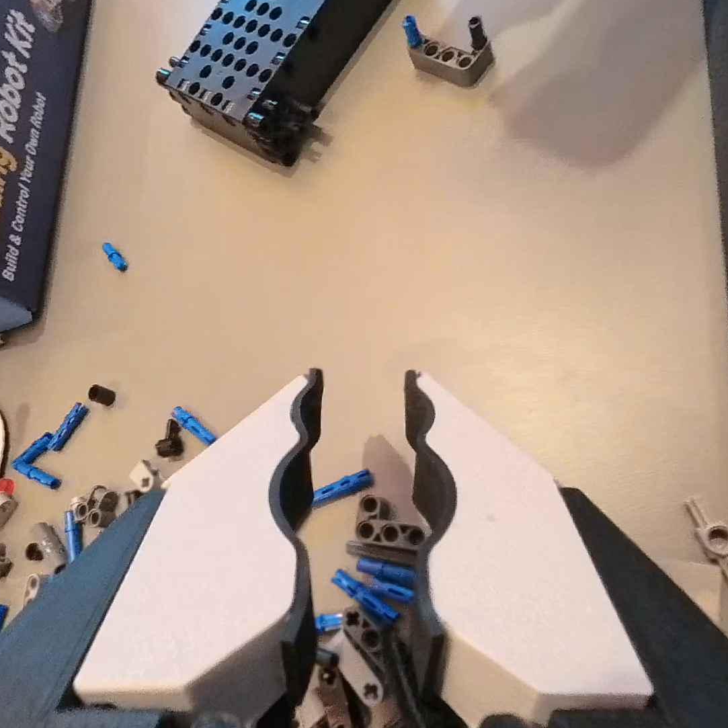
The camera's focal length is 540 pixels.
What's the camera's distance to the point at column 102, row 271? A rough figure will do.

About 27cm.

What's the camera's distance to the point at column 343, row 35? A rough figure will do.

About 24cm.

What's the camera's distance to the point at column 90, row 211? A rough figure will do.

About 29cm.

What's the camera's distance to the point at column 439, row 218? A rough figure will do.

About 20cm.

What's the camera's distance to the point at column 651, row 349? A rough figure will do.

About 16cm.

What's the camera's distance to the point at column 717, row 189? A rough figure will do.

About 17cm.

